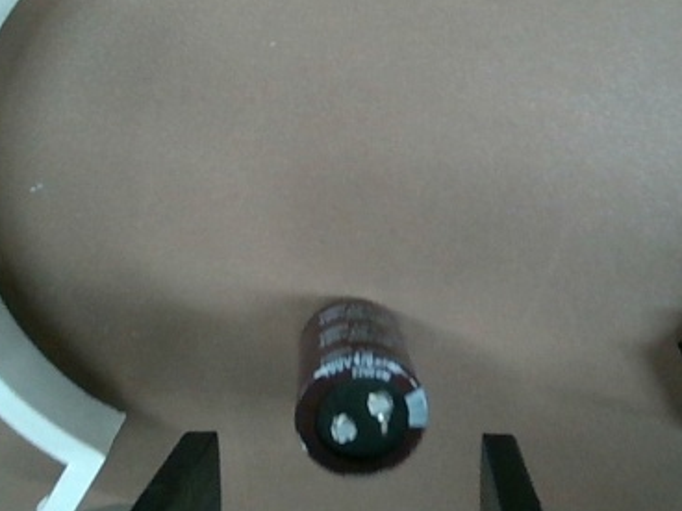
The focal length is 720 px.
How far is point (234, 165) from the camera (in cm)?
18.8
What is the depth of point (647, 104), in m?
0.199
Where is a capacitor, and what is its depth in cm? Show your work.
Position in the image: (360, 398)
Edges: (299, 386), (421, 386)
Apparent size = 421 − 299 = 122 px
True size ≈ 2.7 cm
Depth = focal length × true size ÷ apparent size = 720 × 2.7 ÷ 122 = 15.9 cm
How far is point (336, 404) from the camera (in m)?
0.153
